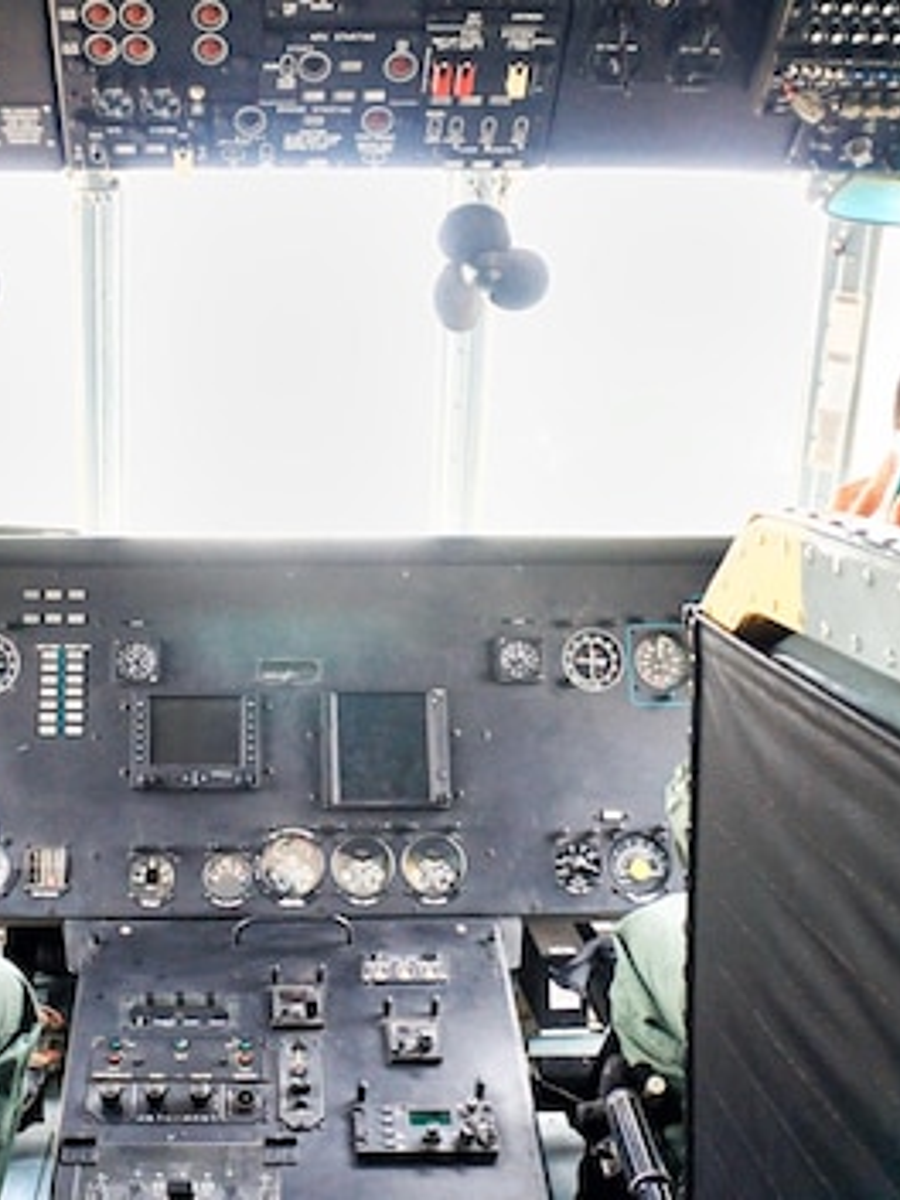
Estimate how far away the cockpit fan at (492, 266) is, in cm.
289.3
